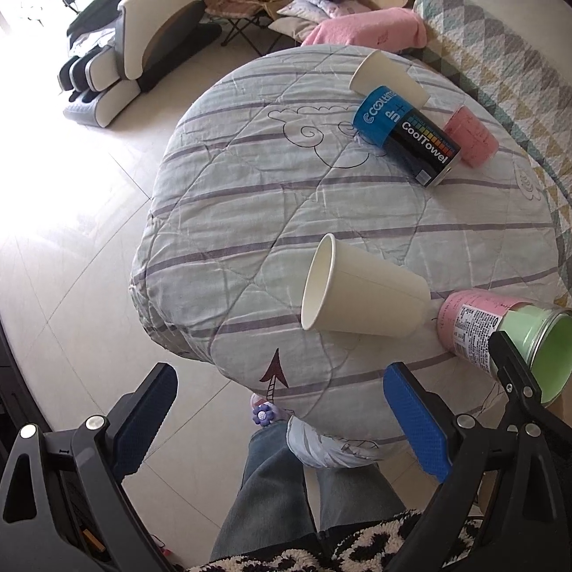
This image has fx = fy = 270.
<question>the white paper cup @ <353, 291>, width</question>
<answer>~6 cm</answer>
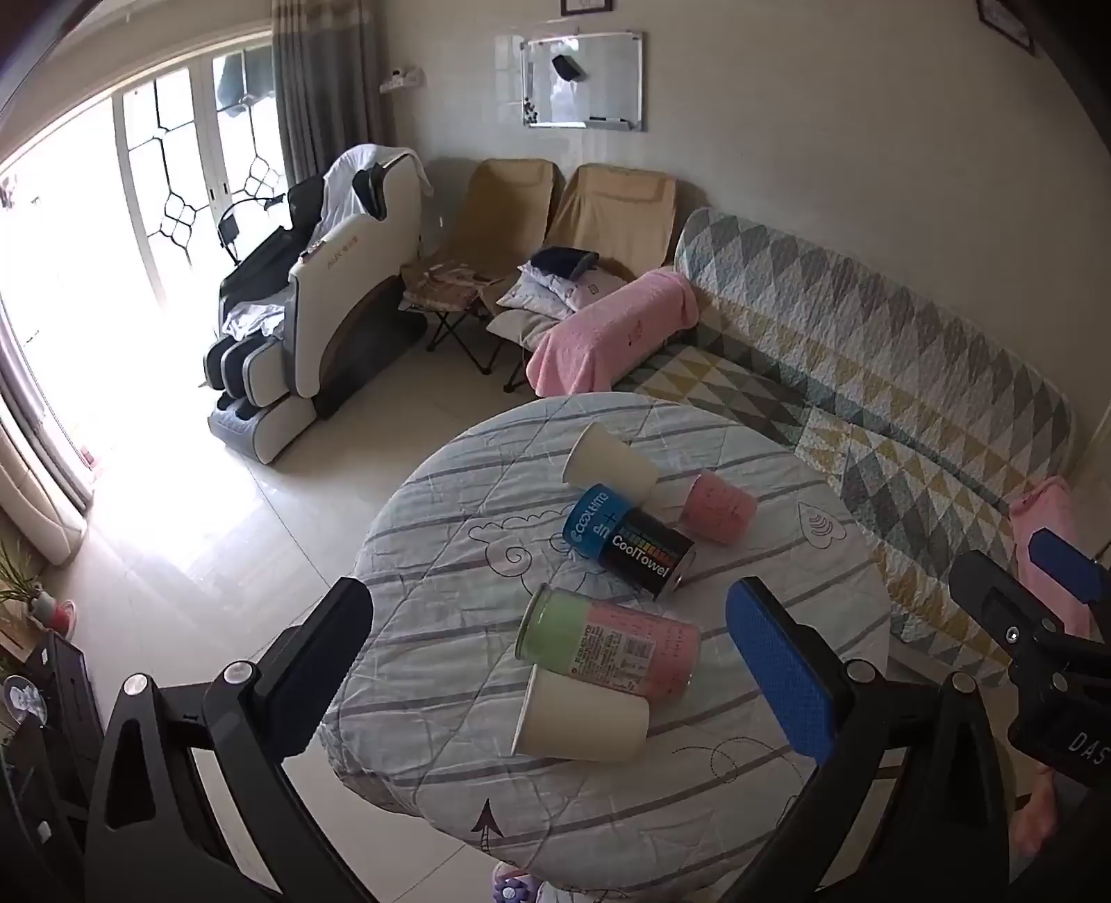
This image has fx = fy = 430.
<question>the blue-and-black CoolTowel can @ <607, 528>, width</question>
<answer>~6 cm</answer>
